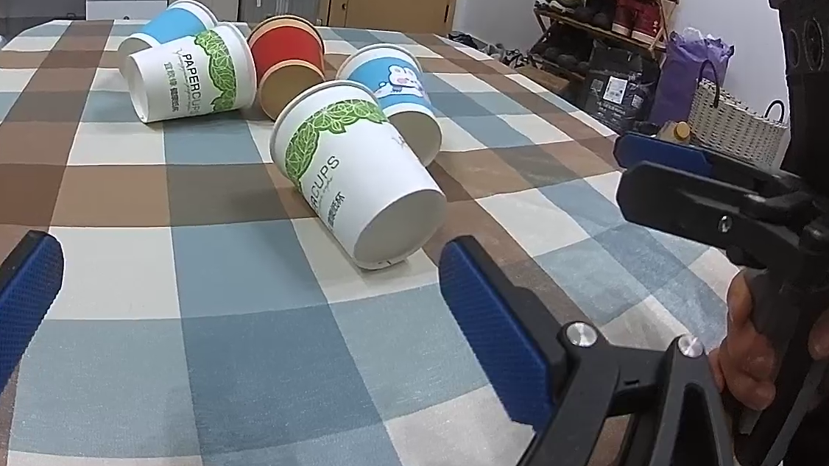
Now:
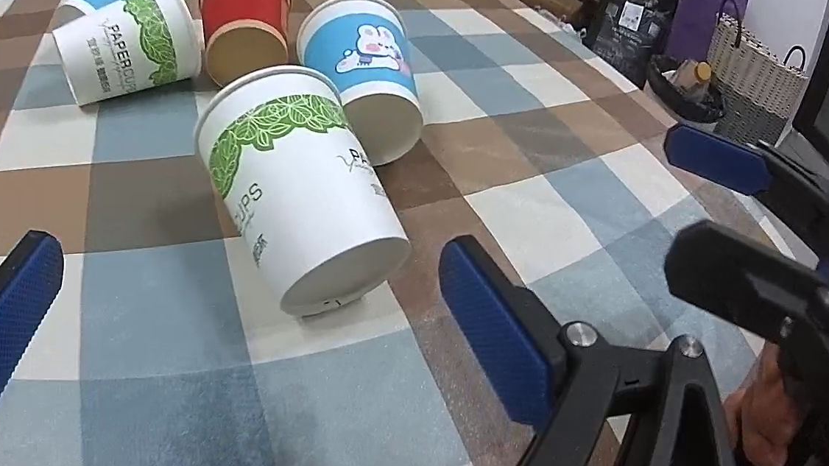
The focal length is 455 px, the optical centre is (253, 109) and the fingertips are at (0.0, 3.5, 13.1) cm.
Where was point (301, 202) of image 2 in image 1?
[368, 167]
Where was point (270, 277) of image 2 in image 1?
[343, 229]
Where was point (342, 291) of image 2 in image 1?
[390, 254]
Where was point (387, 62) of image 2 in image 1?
[414, 91]
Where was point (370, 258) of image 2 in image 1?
[415, 217]
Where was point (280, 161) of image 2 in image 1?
[351, 140]
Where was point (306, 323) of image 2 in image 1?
[366, 276]
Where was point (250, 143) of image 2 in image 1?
[326, 129]
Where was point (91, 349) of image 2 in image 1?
[190, 294]
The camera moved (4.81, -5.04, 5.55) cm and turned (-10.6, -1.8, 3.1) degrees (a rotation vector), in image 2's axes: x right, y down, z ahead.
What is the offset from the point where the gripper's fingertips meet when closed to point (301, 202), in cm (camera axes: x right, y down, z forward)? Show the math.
Match in image 1: (368, 167)
Lens distortion: small
Corrected for the turn = (368, 167) rotated by (10.6, 1.8, -3.1) degrees = (383, 76)
Shift in y = 76 - 202 = -126 px
Pixels from centre = 76 - 109 = -33 px
Depth = (focal length * move down - pixels from centre * move ahead) / shift = (455 * (-5.04) - (-33) * 5.55) / (-126) = (-2293.2 - (-183.15)) / (-126) = -2110.05 / (-126) = 16.7 cm
Right of the camera = (x - centre x) * depth / focal length = (301 - 253) * 16.7 / 455 = 1.8 cm
Down from the camera = (y - centre y) * depth / focal length = (202 - 109) * 16.7 / 455 = 3.4 cm
Offset = (right, down, depth) - fingertips = (1.8, 3.4, 16.7) - (0.0, 3.5, 13.1) = (1.8, -0.1, 3.6) cm
Would the fingertips close on that exact spot? no
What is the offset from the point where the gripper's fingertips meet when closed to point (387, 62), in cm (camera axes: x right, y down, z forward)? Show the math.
Match in image 1: (414, 91)
Lens distortion: small
Corrected for the turn = (414, 91) rotated by (10.6, 1.8, -3.1) degrees = (431, -5)
Shift in y = -5 - 62 = -67 px
Pixels from centre = -5 - 109 = -114 px
Depth = (focal length * move down - pixels from centre * move ahead) / shift = (455 * (-5.04) - (-114) * 5.55) / (-67) = (-2293.2 - (-632.7)) / (-67) = -1660.5 / (-67) = 24.8 cm
Right of the camera ≈ 7.6 cm
Down from the camera ≈ -2.7 cm
Offset = (right, down, depth) - fingertips = (7.6, -2.7, 24.8) - (0.0, 3.5, 13.1) = (7.6, -6.2, 11.7) cm
Would the fingertips close on that exact spot? no
